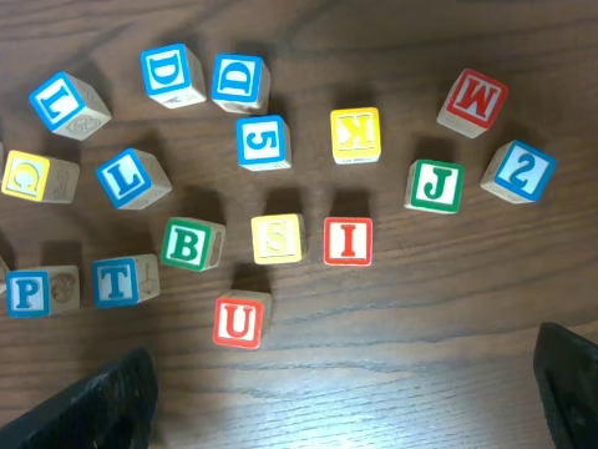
Prompt: If a detector's box for the yellow block at pixel (277, 228) landed squarely on the blue block at pixel (28, 281), is the box displaced to the left or right of where it belongs?
Response: left

Prompt: If the image were rotated by four quarter turns, would the blue block at pixel (28, 281) sit on the right or left?
Response: left

Prompt: After a quarter turn clockwise of the image, which of the yellow-edged block at pixel (354, 122) or the blue block at pixel (28, 281) lies closer to the left edge?
Response: the blue block

